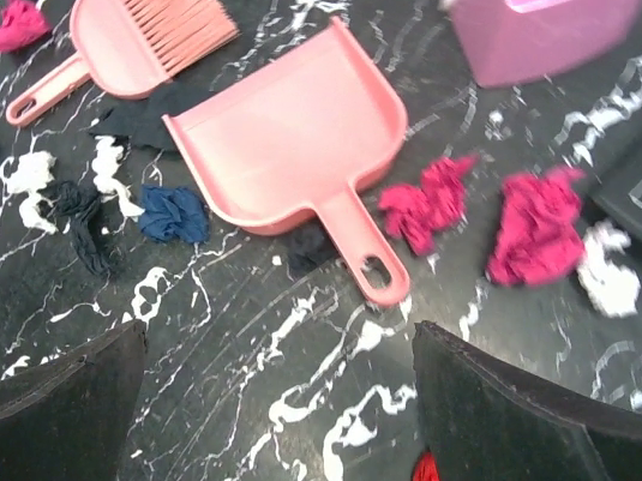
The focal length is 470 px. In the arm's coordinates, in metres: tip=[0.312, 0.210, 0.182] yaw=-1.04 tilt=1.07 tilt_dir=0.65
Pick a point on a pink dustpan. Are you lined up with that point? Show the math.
Pink dustpan: pixel (282, 148)
Going straight down, the gripper lands at: (333, 346)
Error right in the picture: about -0.032 m
Error up in the picture: about 0.138 m
Picture right, in the arm's axes = (cos(yaw), sin(yaw)) = (cos(-1.04), sin(-1.04)) = (0.506, -0.862)
Picture up, in the arm's axes = (-sin(yaw), cos(yaw)) = (0.862, 0.506)
Move = error right * picture right + error up * picture up = -0.032 * (0.506, -0.862) + 0.138 * (0.862, 0.506) = (0.103, 0.097) m
New position = tip + move = (0.312, 0.210) + (0.103, 0.097) = (0.415, 0.307) m
Length of the move = sqrt(0.103^2 + 0.097^2) = 0.141 m
Lined up (within 0.02 m)? 0.141 >= 0.02, so no
